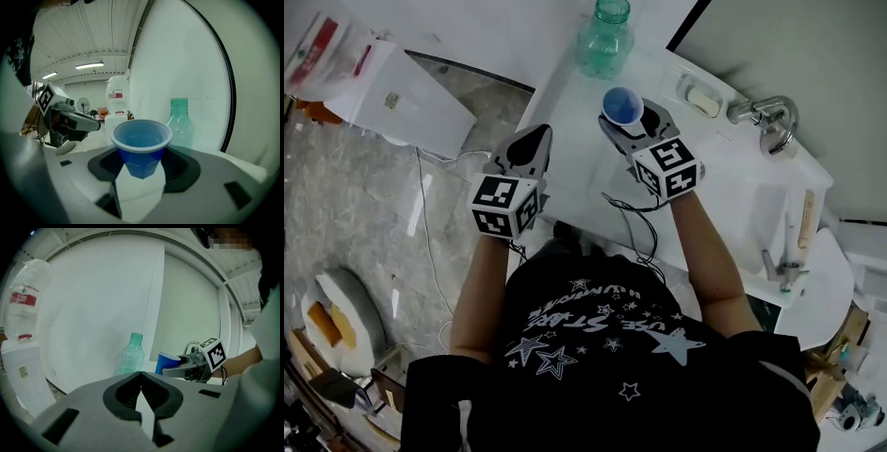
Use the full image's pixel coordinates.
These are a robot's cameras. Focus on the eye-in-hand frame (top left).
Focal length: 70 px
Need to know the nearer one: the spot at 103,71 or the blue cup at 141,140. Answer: blue cup at 141,140
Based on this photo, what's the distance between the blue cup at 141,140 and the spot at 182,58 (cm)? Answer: 45.2
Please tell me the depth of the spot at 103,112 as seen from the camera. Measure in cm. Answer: 329.2
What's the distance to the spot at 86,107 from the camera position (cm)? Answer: 303.6
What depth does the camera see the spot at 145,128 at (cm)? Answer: 11.3
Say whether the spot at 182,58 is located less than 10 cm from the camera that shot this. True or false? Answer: False.
